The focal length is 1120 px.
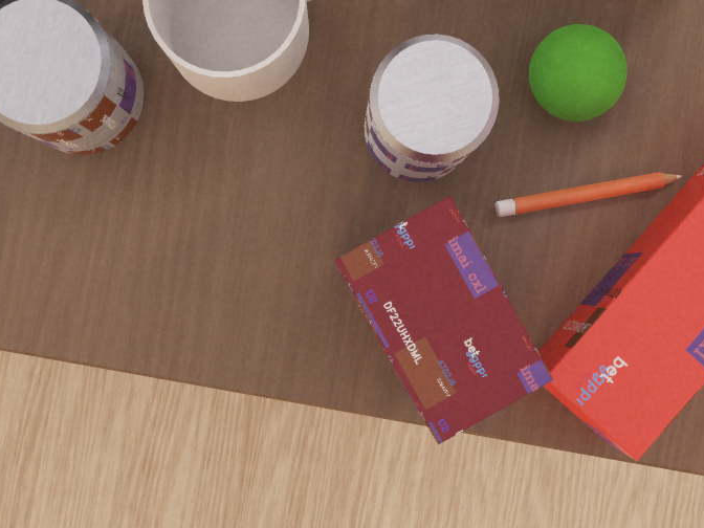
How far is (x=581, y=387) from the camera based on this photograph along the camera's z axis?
2.039ft

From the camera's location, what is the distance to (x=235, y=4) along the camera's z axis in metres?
0.687

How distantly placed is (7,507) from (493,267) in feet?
2.892

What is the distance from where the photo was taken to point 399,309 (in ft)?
1.725

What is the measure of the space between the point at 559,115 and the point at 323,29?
6.07 inches

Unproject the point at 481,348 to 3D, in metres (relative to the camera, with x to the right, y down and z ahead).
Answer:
(0.060, 0.039, 0.526)

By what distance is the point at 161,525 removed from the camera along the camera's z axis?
1.356 meters

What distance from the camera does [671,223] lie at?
2.111ft

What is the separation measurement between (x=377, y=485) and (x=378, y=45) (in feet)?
2.560

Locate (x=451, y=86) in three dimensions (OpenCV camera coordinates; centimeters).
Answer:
(5.0, -9.0, 57.0)

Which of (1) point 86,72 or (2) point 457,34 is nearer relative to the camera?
(1) point 86,72

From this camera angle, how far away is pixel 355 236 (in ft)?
2.265

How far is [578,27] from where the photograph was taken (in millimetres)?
649

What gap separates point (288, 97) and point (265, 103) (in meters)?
0.015

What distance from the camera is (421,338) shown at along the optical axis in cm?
52.6
